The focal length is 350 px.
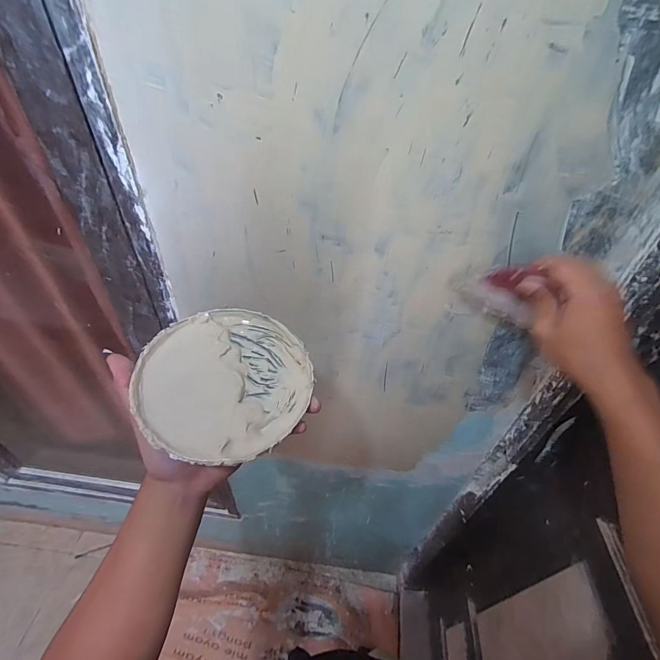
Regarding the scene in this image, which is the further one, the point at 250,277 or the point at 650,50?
the point at 250,277

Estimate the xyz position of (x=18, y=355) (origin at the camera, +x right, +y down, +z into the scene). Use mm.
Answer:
(-1012, 82, 1138)

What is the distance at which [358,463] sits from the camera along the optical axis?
0.770m

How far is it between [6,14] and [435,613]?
1.572m

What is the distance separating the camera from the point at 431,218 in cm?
39.3

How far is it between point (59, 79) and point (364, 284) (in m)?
0.386

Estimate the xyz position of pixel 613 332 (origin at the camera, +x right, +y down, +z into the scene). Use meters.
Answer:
(0.243, 0.002, 0.300)

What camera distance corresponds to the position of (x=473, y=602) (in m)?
0.872

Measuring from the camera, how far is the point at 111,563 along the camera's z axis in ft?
0.992

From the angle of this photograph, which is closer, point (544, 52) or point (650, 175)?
point (544, 52)

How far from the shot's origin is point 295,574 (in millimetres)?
1288

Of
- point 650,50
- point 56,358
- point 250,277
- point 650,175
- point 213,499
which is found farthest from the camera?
point 56,358

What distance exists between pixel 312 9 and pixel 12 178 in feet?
2.325

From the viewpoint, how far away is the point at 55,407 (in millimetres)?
1264

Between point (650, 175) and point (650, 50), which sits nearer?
point (650, 50)

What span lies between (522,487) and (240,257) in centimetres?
68.0

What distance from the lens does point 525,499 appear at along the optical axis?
2.238 ft

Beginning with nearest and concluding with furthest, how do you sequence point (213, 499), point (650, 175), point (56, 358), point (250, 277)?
point (650, 175) → point (250, 277) → point (213, 499) → point (56, 358)

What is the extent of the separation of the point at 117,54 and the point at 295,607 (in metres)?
1.508

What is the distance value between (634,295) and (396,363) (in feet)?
0.992

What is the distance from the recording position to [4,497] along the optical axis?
1193 mm

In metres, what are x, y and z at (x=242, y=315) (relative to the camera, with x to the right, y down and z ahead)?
(-0.090, -0.014, 0.360)

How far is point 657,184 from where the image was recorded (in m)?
0.340
